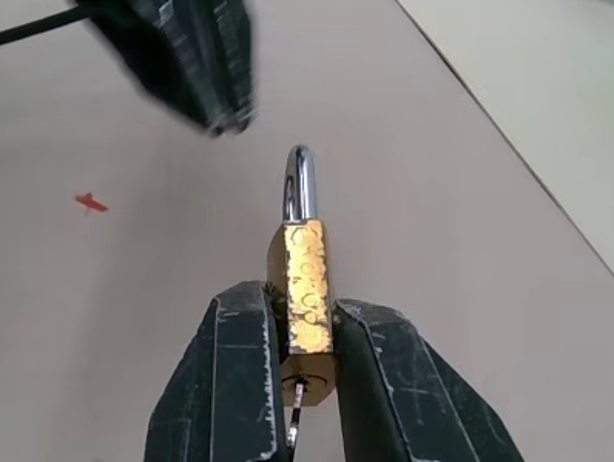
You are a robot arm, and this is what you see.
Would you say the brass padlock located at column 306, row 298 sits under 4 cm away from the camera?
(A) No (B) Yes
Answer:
(A)
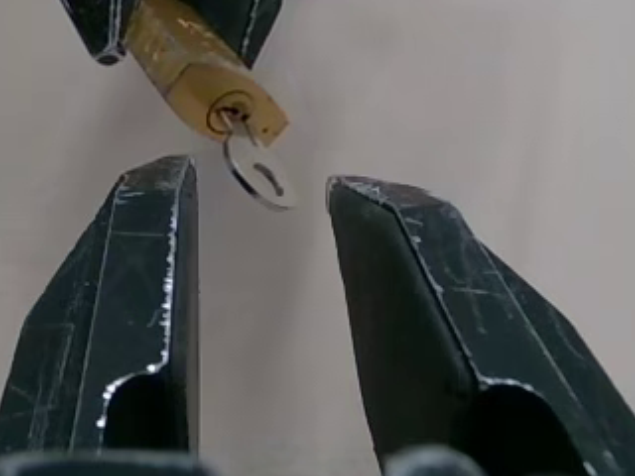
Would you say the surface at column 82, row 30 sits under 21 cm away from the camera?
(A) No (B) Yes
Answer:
(B)
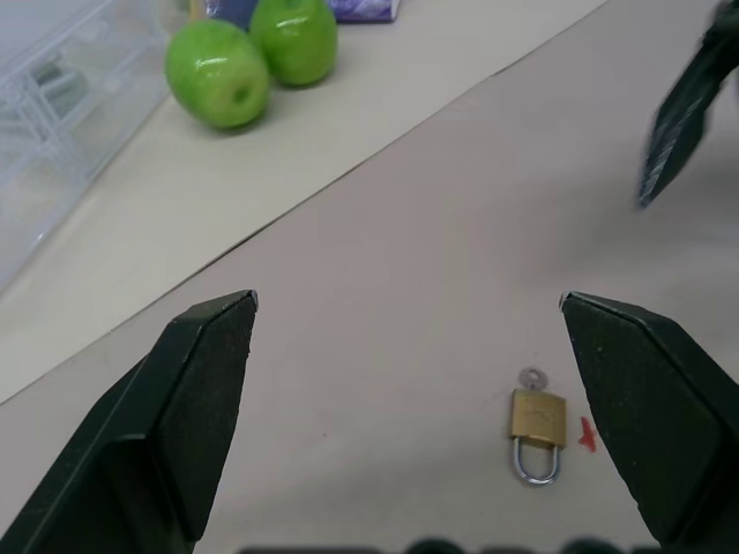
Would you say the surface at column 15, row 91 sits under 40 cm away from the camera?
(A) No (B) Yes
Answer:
(B)
